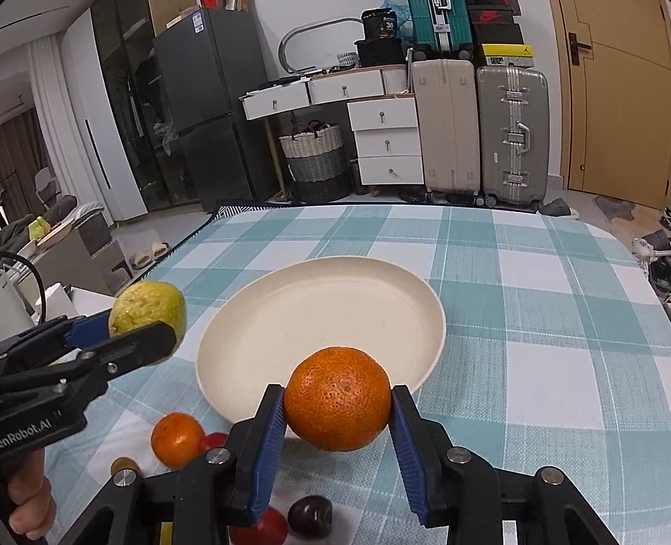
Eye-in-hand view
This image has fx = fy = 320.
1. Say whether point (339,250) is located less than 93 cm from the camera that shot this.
yes
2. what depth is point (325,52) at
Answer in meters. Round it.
About 1.81 m.
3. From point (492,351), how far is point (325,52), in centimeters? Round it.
223 cm or so.
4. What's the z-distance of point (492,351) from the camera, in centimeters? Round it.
I'd say 23 cm.
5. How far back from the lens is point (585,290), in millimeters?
The depth is 272 mm.
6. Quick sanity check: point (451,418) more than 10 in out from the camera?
no
